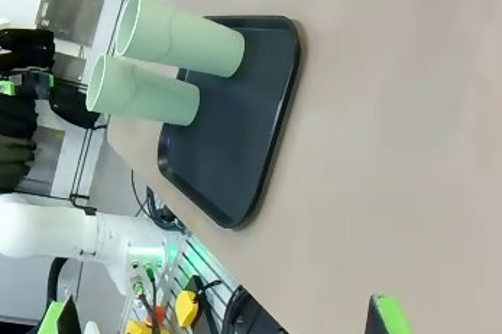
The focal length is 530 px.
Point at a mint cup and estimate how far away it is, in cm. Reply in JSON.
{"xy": [158, 32], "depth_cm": 62.9}
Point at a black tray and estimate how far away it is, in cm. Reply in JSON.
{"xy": [216, 158], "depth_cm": 71.3}
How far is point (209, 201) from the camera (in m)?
0.699
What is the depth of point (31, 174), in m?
4.510
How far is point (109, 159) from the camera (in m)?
4.398
